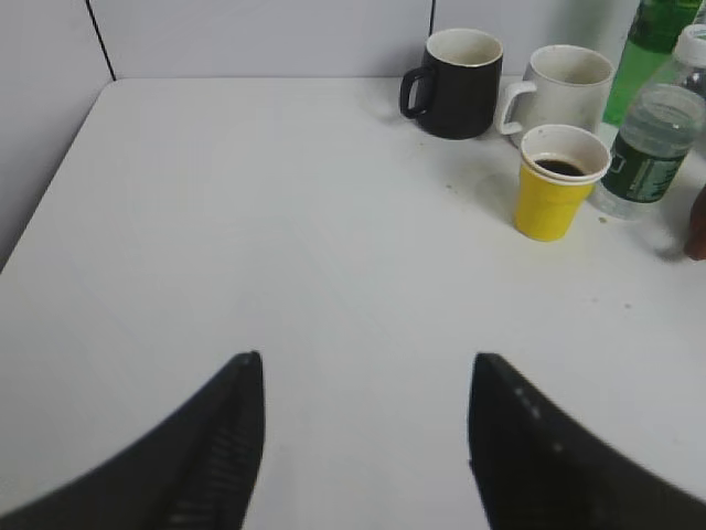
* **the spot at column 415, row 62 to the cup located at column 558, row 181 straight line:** 311 millimeters.
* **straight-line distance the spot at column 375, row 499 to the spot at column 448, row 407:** 81 millimeters.
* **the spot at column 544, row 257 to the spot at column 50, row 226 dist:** 447 millimeters.
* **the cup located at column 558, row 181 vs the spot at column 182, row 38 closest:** The cup located at column 558, row 181.
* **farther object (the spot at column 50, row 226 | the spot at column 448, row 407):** The spot at column 50, row 226.
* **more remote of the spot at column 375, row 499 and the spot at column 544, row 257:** The spot at column 544, row 257.
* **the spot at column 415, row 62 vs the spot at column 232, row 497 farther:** The spot at column 415, row 62.
